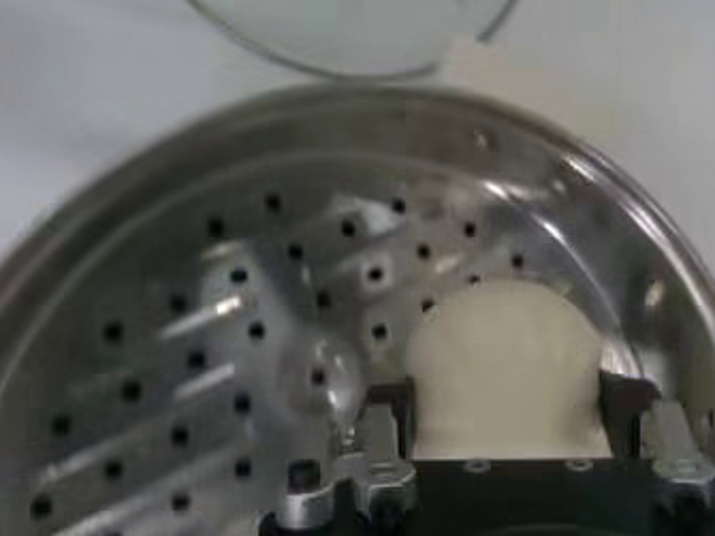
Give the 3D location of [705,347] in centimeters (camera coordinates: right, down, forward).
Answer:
(14.5, 3.4, 27.6)

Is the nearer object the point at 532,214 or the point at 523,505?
the point at 523,505

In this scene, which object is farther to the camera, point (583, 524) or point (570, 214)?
point (570, 214)

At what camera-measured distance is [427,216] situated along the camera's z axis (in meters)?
0.315

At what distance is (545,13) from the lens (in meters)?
0.509

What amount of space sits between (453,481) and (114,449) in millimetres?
165

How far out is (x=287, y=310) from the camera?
0.988 ft

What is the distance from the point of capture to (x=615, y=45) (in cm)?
52.1

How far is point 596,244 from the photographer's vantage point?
29.1cm

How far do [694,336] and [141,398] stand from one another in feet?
0.726

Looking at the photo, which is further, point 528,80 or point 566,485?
point 528,80

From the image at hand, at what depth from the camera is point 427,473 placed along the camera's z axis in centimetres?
16.3

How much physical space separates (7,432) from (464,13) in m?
0.378

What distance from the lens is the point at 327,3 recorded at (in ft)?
1.537

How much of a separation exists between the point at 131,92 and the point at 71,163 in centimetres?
5.3

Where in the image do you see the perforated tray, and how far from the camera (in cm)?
(156, 383), 28.6 cm

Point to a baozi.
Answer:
(506,361)

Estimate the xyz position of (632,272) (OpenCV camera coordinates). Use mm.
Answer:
(118, 2, 287)

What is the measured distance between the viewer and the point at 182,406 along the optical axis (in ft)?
0.943
